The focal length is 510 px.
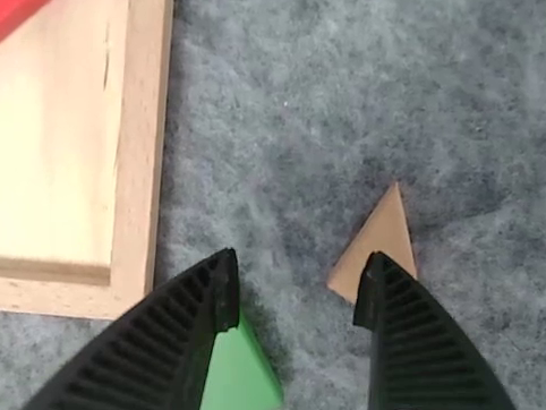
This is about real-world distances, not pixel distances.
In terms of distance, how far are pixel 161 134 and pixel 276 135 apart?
0.03 m

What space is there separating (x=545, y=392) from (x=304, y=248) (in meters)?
0.09

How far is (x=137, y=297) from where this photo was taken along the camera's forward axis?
141mm

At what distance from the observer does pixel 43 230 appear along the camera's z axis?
0.15m

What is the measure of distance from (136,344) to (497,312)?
10.7 centimetres

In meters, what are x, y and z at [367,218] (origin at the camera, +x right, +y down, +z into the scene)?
(0.027, 0.004, 0.147)

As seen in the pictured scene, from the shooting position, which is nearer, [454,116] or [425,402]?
[425,402]

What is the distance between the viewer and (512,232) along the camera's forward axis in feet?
0.48

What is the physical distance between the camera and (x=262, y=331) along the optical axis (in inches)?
5.99

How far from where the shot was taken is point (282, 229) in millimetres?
148

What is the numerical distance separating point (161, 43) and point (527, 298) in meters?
0.12

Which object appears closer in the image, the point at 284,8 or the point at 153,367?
the point at 153,367

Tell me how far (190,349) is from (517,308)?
0.10 m

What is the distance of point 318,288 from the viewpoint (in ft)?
0.49

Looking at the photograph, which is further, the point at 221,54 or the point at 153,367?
the point at 221,54

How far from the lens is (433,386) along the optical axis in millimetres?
86

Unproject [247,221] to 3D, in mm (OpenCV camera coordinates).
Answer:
(-7, 5, 147)

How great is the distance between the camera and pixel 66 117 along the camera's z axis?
14.1cm

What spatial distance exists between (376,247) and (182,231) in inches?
2.17

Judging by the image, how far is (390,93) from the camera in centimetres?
14.2

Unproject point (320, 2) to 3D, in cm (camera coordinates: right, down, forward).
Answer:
(1.3, -5.5, 13.8)
